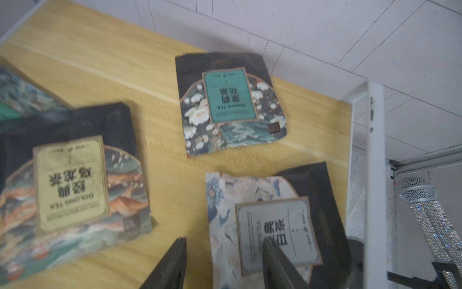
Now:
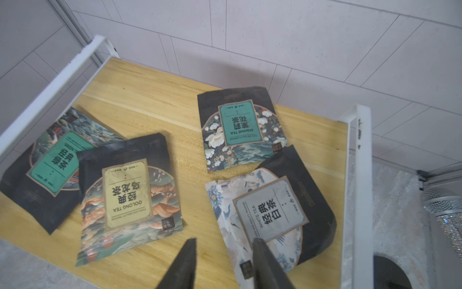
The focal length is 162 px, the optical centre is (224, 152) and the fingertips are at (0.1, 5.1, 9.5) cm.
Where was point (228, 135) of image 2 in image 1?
[214, 110]
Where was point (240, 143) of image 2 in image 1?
[230, 120]
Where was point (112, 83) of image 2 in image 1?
[54, 30]
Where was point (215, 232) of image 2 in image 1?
[195, 233]
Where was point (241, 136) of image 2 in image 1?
[230, 112]
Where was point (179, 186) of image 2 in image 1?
[148, 174]
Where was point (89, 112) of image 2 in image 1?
[16, 68]
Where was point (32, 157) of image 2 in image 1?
out of view
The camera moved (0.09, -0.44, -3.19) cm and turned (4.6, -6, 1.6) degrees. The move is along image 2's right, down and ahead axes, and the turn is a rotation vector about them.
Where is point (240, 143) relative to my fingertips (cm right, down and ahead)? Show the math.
Same point in image 1: (230, 120)
Lens distortion: small, but non-square pixels can throw off triangulation
Depth ≈ 15.3 cm
Right of the camera = (x - centre x) * depth / focal length = (240 - 224) * 15.3 / 162 = 1.5 cm
Down from the camera = (y - centre y) * depth / focal length = (143 - 152) * 15.3 / 162 = -0.9 cm
Offset = (right, down, depth) - fingertips = (1.5, -0.9, 15.3) - (0.1, 5.1, 9.5) = (1.4, -6.0, 5.8) cm
Between the fingers? no
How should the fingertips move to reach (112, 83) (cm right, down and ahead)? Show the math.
Same point in image 1: (54, 30)
Lens distortion: small
Without the rotation = (54, 30) rotated by (-4.6, 6, -1.6) degrees = (91, 63)
Parallax in x = 91 - 112 = -21 px
Pixels from centre = 91 - 224 = -133 px
Depth = (focal length * move right - pixels from centre * move ahead) / parallax = (162 * 0.09 - (-133) * (-3.19)) / (-21) = (14.58 - 424.27) / (-21) = -409.69 / (-21) = 19.5 cm
Right of the camera ≈ -13.5 cm
Down from the camera ≈ -7.9 cm
Offset = (right, down, depth) - fingertips = (-13.5, -7.9, 19.5) - (0.1, 5.1, 9.5) = (-13.6, -13.0, 10.0) cm
Between the fingers? no
